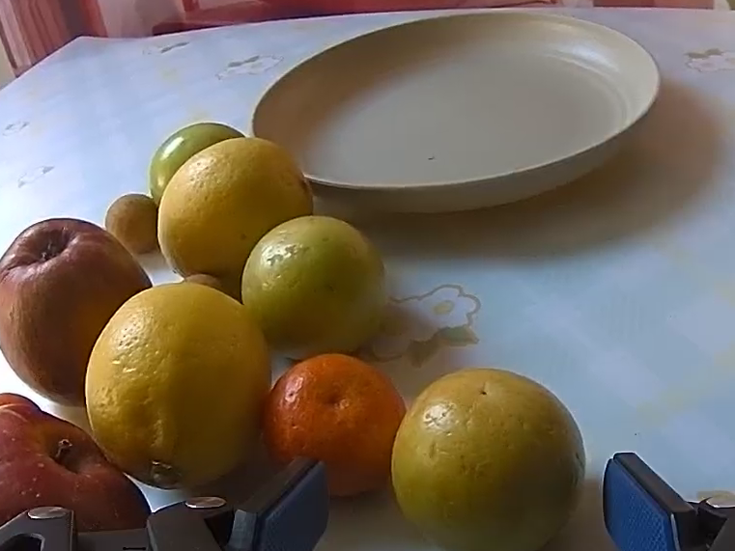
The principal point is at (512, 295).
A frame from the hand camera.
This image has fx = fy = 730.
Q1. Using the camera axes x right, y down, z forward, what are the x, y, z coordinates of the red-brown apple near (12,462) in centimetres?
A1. [-10.6, 3.8, 14.2]

